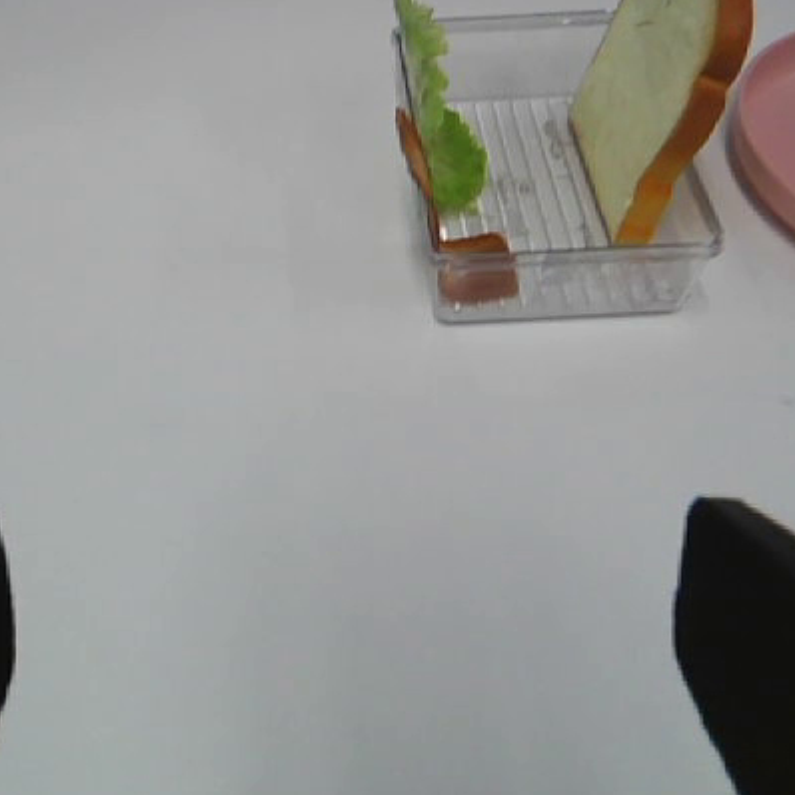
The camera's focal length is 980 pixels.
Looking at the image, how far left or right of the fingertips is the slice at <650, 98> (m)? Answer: Right by 0.155 metres.
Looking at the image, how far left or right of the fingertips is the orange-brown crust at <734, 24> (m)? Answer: Right by 0.175 metres.
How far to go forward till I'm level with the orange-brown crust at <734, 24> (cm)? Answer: 33.8 centimetres.
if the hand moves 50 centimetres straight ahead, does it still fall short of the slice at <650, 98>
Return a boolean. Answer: False
